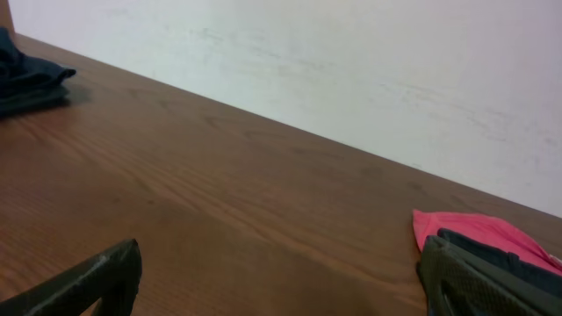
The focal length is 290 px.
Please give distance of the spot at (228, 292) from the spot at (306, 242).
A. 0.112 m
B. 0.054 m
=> A
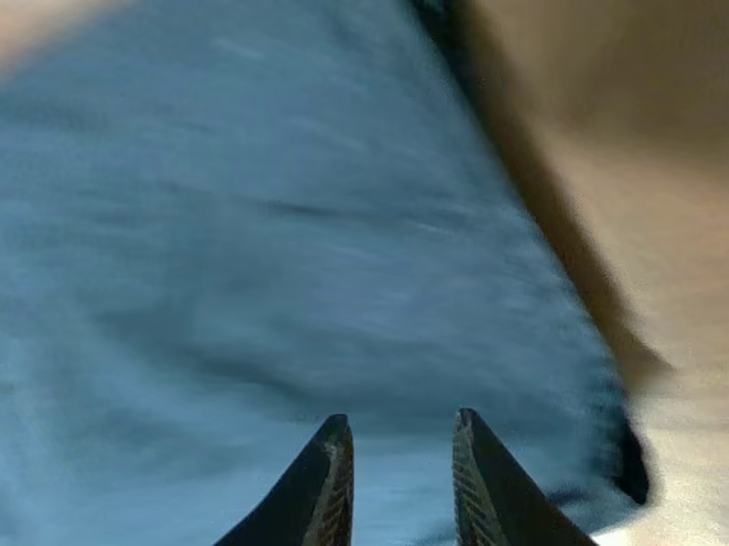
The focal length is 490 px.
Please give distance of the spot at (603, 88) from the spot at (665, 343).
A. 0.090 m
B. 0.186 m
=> A
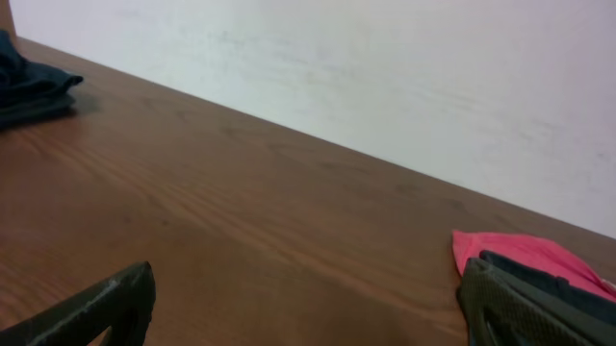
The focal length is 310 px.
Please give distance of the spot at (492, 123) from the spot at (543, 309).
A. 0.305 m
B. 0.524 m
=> B
